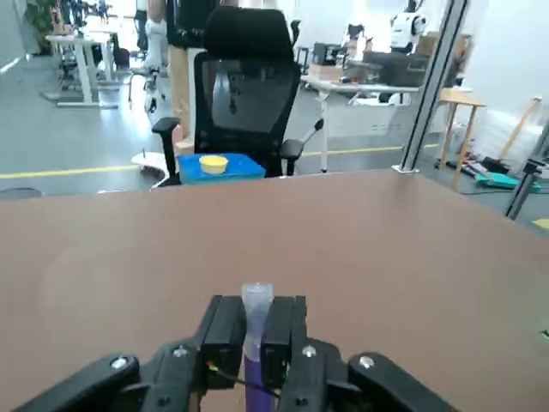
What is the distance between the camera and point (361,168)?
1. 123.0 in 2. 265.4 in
1

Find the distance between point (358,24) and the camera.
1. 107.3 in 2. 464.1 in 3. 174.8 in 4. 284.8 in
3

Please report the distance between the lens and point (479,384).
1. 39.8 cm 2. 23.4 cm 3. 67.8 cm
1

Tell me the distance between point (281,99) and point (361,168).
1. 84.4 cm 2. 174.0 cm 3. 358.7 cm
2

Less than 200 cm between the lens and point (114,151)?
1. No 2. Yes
1

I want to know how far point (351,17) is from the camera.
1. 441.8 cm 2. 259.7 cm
1

